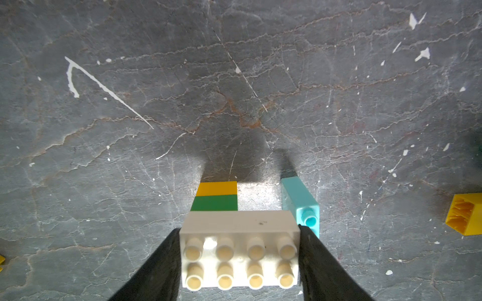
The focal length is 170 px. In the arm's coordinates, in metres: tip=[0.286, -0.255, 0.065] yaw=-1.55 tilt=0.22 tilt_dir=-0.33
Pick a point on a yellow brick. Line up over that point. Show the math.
Yellow brick: pixel (213, 188)
Where the gripper would land: (240, 239)
Gap right in the picture: about -0.018 m
Gap up in the picture: about 0.007 m
Picture right, in the arm's axes = (cos(yaw), sin(yaw)) = (cos(-1.55), sin(-1.55)) = (0.021, -1.000)
Picture up, in the arm's axes = (-sin(yaw), cos(yaw)) = (1.000, 0.021)
Move = gap right * picture right + gap up * picture up = -0.018 * (0.021, -1.000) + 0.007 * (1.000, 0.021) = (0.007, 0.018) m
Goal = tip + move = (0.286, -0.255) + (0.007, 0.018) = (0.293, -0.237) m
Length of the move = sqrt(0.007^2 + 0.018^2) = 0.019 m
Lined up before moving (within 0.02 m)? 0.019 < 0.02, so yes
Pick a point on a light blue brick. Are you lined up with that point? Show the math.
Light blue brick: pixel (298, 200)
Where the gripper would land: (240, 239)
Gap right in the picture: about 0.042 m
Gap up in the picture: about 0.008 m
Picture right, in the arm's axes = (cos(yaw), sin(yaw)) = (cos(-1.55), sin(-1.55)) = (0.021, -1.000)
Picture up, in the arm's axes = (-sin(yaw), cos(yaw)) = (1.000, 0.021)
Move = gap right * picture right + gap up * picture up = 0.042 * (0.021, -1.000) + 0.008 * (1.000, 0.021) = (0.009, -0.042) m
Goal = tip + move = (0.286, -0.255) + (0.009, -0.042) = (0.295, -0.297) m
Length of the move = sqrt(0.009^2 + (-0.042)^2) = 0.043 m
Lined up (within 0.02 m)? 0.043 >= 0.02, so no
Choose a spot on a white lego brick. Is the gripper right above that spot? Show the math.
White lego brick: pixel (218, 235)
Where the gripper would land: (240, 239)
Gap right in the picture: about -0.012 m
Gap up in the picture: about 0.009 m
Picture right, in the arm's axes = (cos(yaw), sin(yaw)) = (cos(-1.55), sin(-1.55)) = (0.021, -1.000)
Picture up, in the arm's axes = (-sin(yaw), cos(yaw)) = (1.000, 0.021)
Move = gap right * picture right + gap up * picture up = -0.012 * (0.021, -1.000) + 0.009 * (1.000, 0.021) = (0.009, 0.012) m
Goal = tip + move = (0.286, -0.255) + (0.009, 0.012) = (0.295, -0.243) m
Length of the move = sqrt(0.009^2 + 0.012^2) = 0.015 m
Lined up (within 0.02 m)? 0.015 < 0.02, so yes
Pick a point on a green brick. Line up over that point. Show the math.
Green brick: pixel (213, 203)
Where the gripper would land: (240, 239)
Gap right in the picture: about -0.017 m
Gap up in the picture: about 0.005 m
Picture right, in the arm's axes = (cos(yaw), sin(yaw)) = (cos(-1.55), sin(-1.55)) = (0.021, -1.000)
Picture up, in the arm's axes = (-sin(yaw), cos(yaw)) = (1.000, 0.021)
Move = gap right * picture right + gap up * picture up = -0.017 * (0.021, -1.000) + 0.005 * (1.000, 0.021) = (0.005, 0.017) m
Goal = tip + move = (0.286, -0.255) + (0.005, 0.017) = (0.291, -0.238) m
Length of the move = sqrt(0.005^2 + 0.017^2) = 0.018 m
Lined up before moving (within 0.02 m)? 0.018 < 0.02, so yes
